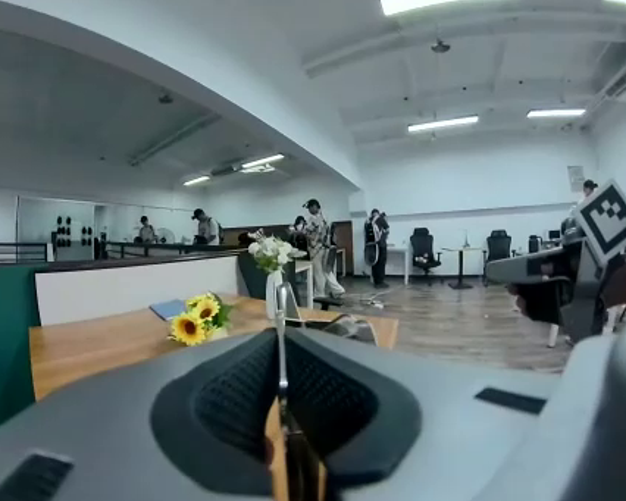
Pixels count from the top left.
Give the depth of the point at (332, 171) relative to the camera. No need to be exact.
3.4 m
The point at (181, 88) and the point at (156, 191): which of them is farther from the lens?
The point at (156, 191)
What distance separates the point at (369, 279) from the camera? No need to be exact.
5.0 m
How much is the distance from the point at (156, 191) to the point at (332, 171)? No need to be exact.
4.4 m
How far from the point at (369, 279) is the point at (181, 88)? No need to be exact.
4.8 m
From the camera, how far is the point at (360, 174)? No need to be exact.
4.9 m
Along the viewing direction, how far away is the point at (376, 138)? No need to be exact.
4.6 m
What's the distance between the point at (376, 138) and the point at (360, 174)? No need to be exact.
0.9 m
